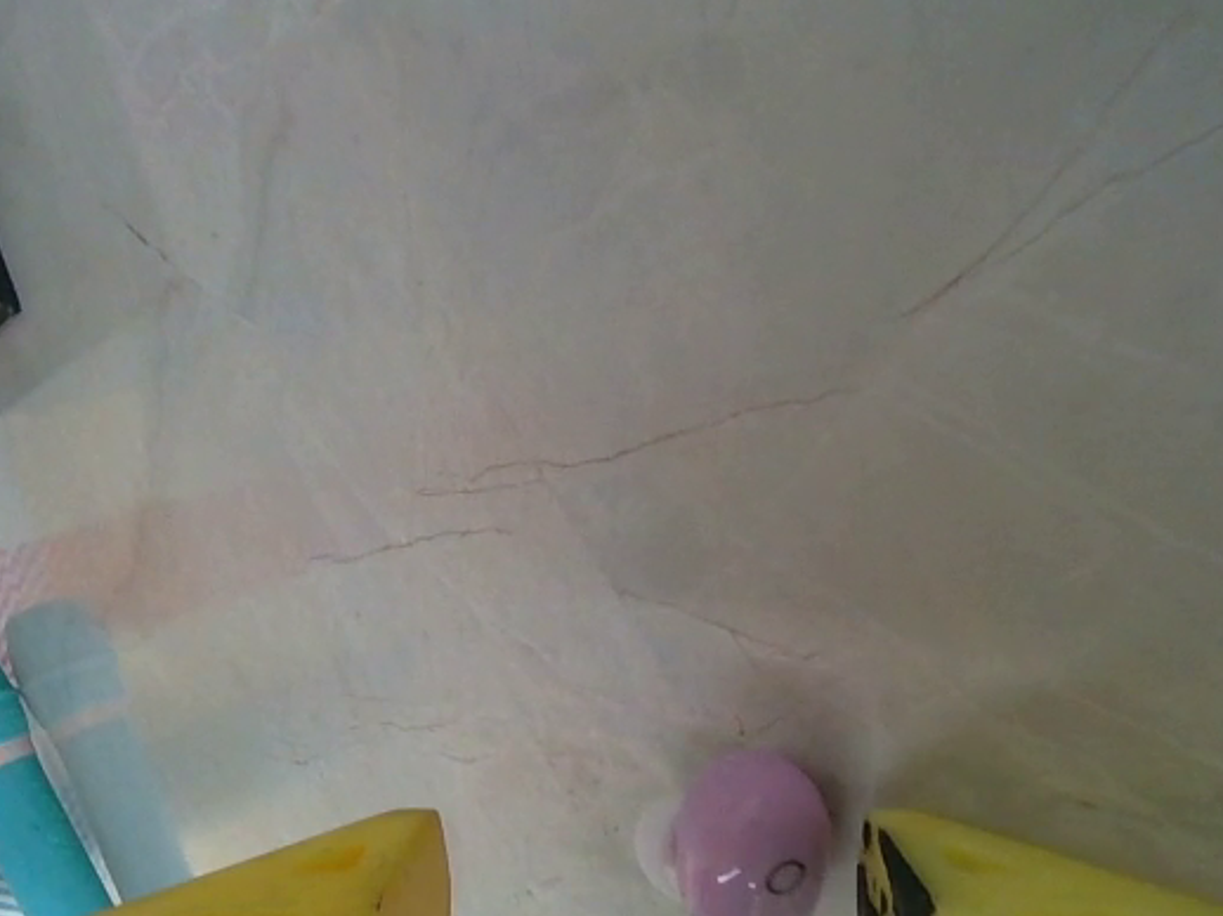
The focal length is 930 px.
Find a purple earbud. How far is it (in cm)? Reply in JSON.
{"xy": [754, 848], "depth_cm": 9.2}
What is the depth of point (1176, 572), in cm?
6.6
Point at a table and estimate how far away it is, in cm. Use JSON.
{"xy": [839, 296], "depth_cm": 7.9}
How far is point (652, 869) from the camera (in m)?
0.124
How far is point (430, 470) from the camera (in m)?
0.132
